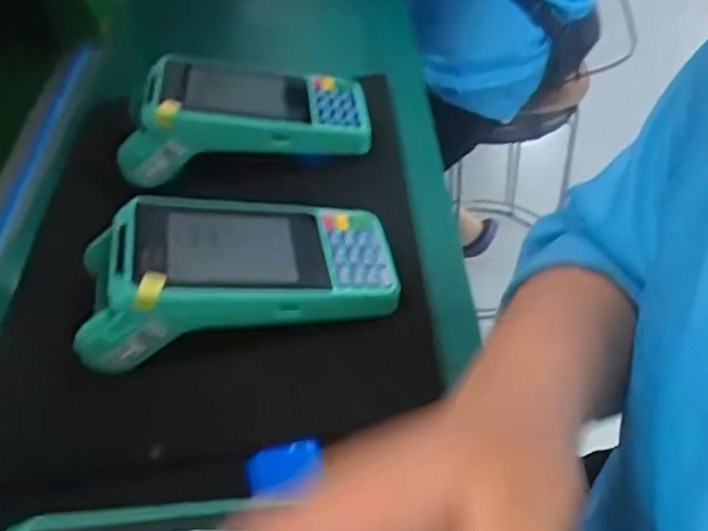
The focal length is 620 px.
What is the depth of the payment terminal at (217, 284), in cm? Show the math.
Edge pixels: (73, 344), (399, 276)
Real size ~ 18.9 cm
Apparent size = sqrt((399 - 73)**2 + (344 - 276)**2) = 333 px
Depth = focal length * real size / apparent size = 620 * 18.9 / 333 = 35.2 cm
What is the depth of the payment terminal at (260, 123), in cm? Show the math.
Edge pixels: (117, 152), (368, 113)
Real size ~ 18.5 cm
Apparent size = sqrt((368 - 117)**2 + (152 - 113)**2) = 254 px
Depth = focal length * real size / apparent size = 620 * 18.5 / 254 = 45.2 cm
